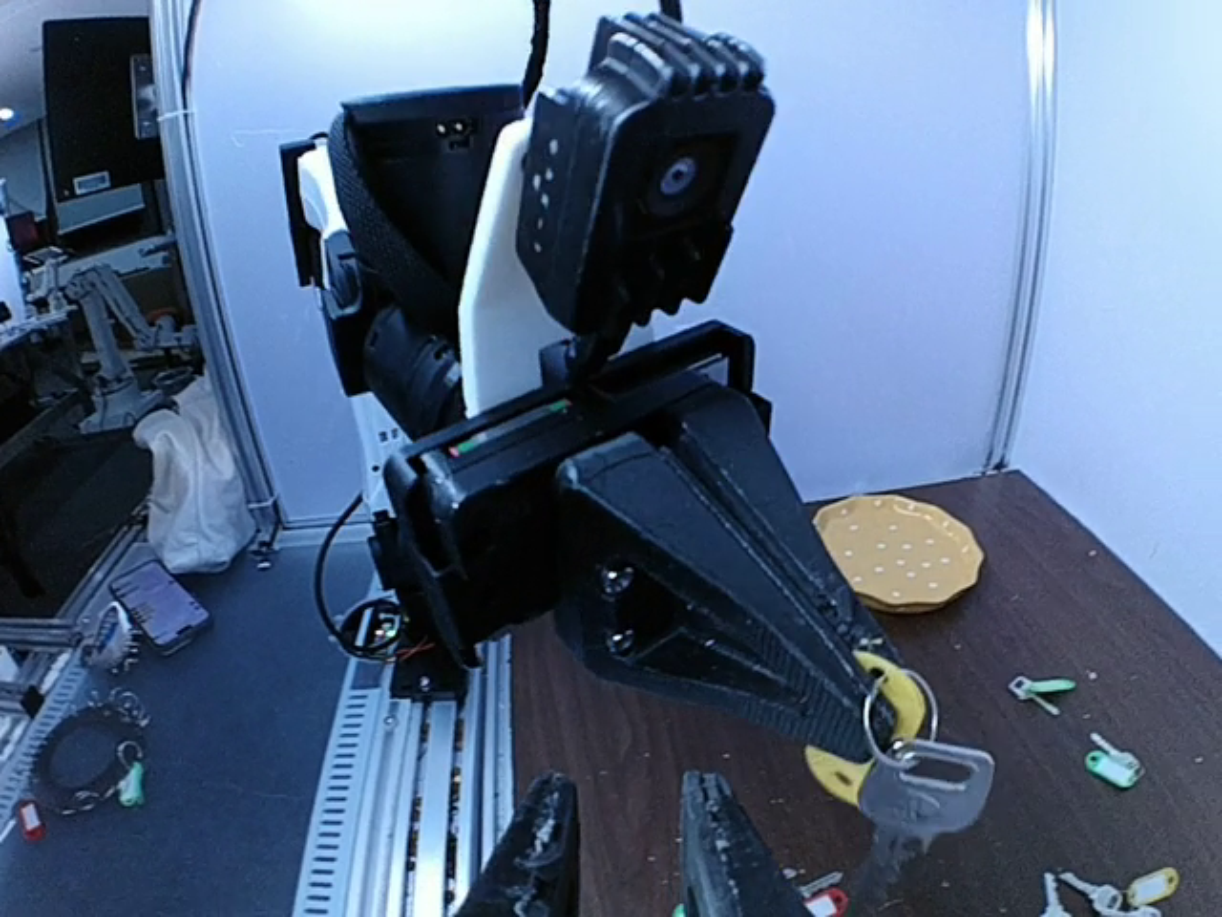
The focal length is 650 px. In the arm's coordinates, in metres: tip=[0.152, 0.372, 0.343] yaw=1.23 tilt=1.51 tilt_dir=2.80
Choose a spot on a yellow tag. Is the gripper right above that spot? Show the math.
Yellow tag: pixel (842, 778)
Going straight down, the gripper lands: below the picture
Error right in the picture ≈ 0.042 m
Error up in the picture ≈ 0.015 m
Picture right, in the arm's axes = (cos(yaw), sin(yaw)) = (cos(1.23), sin(1.23)) = (0.334, 0.942)
Picture up, in the arm's axes = (-sin(yaw), cos(yaw)) = (-0.942, 0.334)
Move = error right × picture right + error up × picture up = 0.042 × (0.334, 0.942) + 0.015 × (-0.942, 0.334) = (0.000, 0.045) m
Goal = tip + move = (0.152, 0.372) + (0.000, 0.045) = (0.152, 0.417) m
Distance to move = √(0.000² + 0.045²) = 0.045 m
Lined up (within 0.02 m)? 0.045 ≥ 0.02, so no
